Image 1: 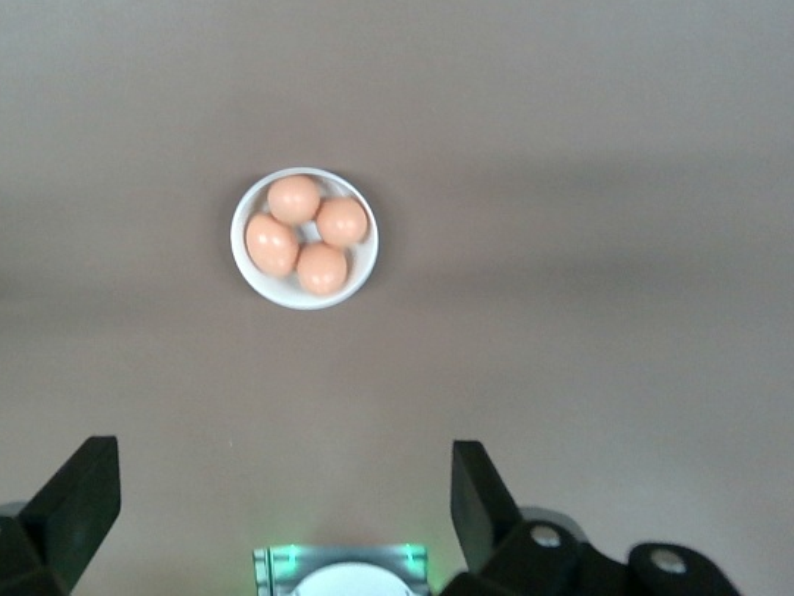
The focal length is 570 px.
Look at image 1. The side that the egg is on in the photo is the left.
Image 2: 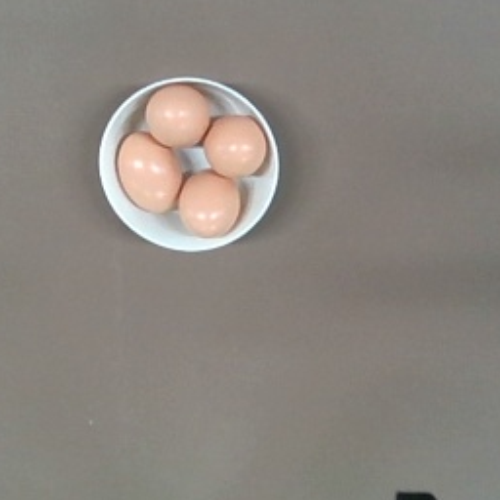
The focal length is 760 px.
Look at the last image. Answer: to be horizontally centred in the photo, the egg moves right.
